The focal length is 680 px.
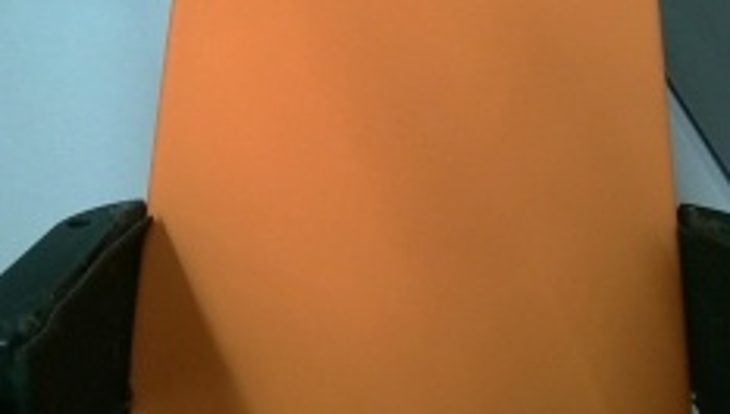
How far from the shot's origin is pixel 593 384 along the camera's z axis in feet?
0.259

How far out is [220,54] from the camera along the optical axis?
87 mm

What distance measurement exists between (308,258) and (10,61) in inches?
4.97

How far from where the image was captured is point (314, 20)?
0.088 meters

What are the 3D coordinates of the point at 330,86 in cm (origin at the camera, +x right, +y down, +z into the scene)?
(-0.4, -1.5, 8.6)

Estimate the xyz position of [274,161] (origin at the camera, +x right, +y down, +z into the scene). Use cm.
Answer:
(-1.1, -0.6, 8.4)

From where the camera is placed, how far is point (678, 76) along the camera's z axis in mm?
165

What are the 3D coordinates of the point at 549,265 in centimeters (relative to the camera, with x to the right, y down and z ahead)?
(2.2, 0.7, 8.2)

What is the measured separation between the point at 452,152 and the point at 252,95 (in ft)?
0.086

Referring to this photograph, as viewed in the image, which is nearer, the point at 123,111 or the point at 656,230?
the point at 656,230

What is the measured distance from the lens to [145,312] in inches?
3.18

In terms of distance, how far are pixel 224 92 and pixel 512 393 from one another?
1.99 inches

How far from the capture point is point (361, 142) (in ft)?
0.278

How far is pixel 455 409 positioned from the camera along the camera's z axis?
7.8 centimetres

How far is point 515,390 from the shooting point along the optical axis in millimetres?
79

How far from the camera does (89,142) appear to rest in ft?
0.527

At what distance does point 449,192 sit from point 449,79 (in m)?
0.015

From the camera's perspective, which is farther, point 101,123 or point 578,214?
point 101,123

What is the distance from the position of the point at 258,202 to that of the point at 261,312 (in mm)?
13

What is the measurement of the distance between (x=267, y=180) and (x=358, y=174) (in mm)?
11
